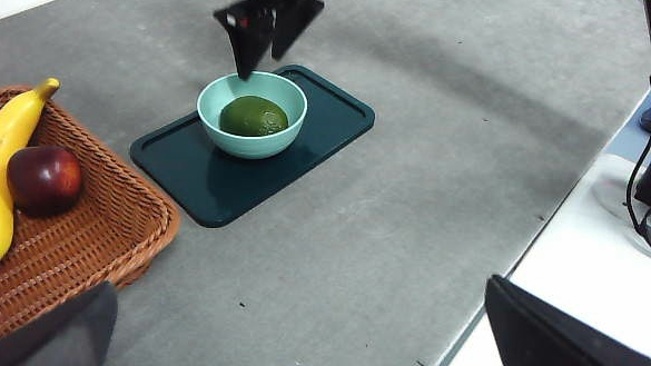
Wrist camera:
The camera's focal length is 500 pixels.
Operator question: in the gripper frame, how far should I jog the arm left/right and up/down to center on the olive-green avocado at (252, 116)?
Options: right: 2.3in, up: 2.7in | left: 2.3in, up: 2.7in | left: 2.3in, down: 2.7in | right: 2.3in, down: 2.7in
left: 2.3in, down: 2.7in
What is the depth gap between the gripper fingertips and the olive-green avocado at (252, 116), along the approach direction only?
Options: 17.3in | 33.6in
17.3in
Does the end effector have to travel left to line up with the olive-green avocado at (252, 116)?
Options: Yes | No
Yes
